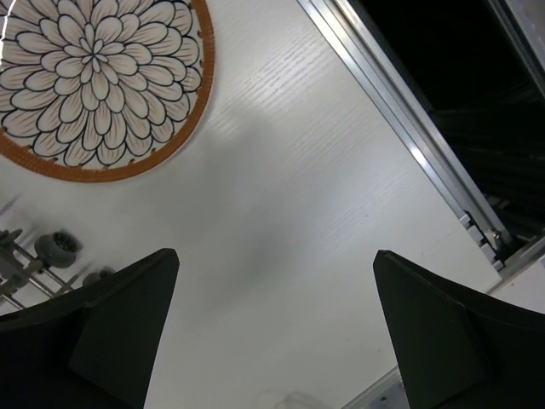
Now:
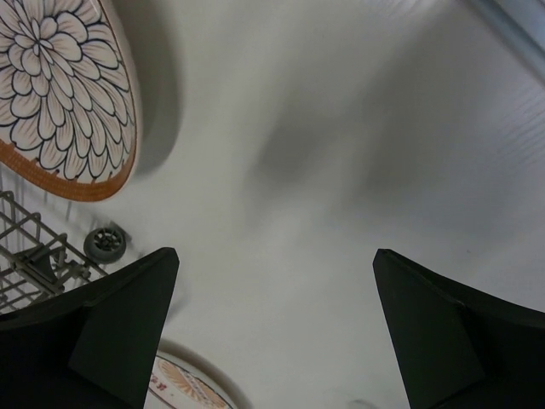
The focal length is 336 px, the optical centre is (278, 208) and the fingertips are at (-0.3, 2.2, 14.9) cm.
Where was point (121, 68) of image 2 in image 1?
[176, 86]
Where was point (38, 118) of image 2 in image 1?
[42, 112]
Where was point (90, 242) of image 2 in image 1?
[50, 242]
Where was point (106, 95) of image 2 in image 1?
[145, 102]
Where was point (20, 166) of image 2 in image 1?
[8, 149]
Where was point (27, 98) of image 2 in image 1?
[38, 94]
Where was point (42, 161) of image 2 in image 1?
[36, 149]
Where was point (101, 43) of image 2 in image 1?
[161, 68]
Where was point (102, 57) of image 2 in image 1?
[157, 77]
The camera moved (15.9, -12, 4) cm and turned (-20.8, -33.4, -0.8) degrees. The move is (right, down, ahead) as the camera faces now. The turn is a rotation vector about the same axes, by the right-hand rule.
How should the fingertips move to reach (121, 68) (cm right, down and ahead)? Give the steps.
Match in image 1: (176, 86)
Lens distortion: small
Without the rotation = (176, 86) rotated by (20.8, 33.4, 0.8) degrees = (383, -84)
Shift in x = 383 - 121 = 262 px
Pixels from centre = 383 - 278 = 105 px
Depth = (focal length * move right - pixels from centre * move ahead) / shift = (336 * 15.9 - 105 * 4) / 262 = (5342.4 - 420) / 262 = 4922.4 / 262 = 18.8 cm
Right of the camera = (x - centre x) * depth / focal length = (121 - 278) * 18.8 / 336 = -8.8 cm
Down from the camera = (y - centre y) * depth / focal length = (68 - 208) * 18.8 / 336 = -7.8 cm
Offset = (right, down, depth) - fingertips = (-8.8, -7.8, 18.8) - (-0.3, 2.2, 14.9) = (-8.5, -10.0, 3.9) cm
Between the fingers? no
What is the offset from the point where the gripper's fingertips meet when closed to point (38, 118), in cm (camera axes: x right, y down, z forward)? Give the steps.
Match in image 1: (42, 112)
Lens distortion: small
Without the rotation = (42, 112) rotated by (20.8, 33.4, 0.8) degrees = (255, -9)
Shift in x = 255 - 38 = 217 px
Pixels from centre = 255 - 278 = -23 px
Depth = (focal length * move right - pixels from centre * move ahead) / shift = (336 * 15.9 - (-23) * 4) / 217 = (5342.4 - (-92)) / 217 = 5434.4 / 217 = 25.0 cm
Right of the camera ~ -18.1 cm
Down from the camera ~ -6.8 cm
Offset = (right, down, depth) - fingertips = (-18.1, -6.8, 25.0) - (-0.3, 2.2, 14.9) = (-17.8, -9.0, 10.1) cm
Between the fingers? no
